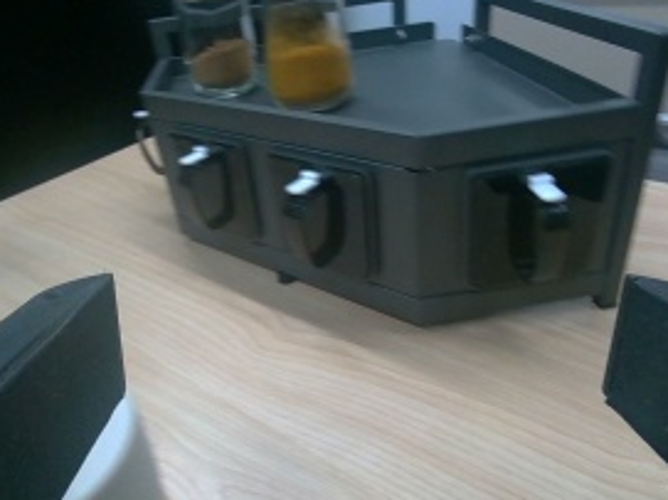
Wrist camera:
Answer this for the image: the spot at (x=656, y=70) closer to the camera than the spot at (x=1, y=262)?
Yes.
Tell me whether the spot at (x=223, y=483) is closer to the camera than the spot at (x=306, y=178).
Yes.
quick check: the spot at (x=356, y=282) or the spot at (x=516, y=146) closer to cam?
The spot at (x=516, y=146).
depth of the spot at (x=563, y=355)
33.7 centimeters.
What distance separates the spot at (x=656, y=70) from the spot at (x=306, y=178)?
20.9 centimeters.
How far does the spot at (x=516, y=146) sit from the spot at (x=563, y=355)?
13.3 centimeters.
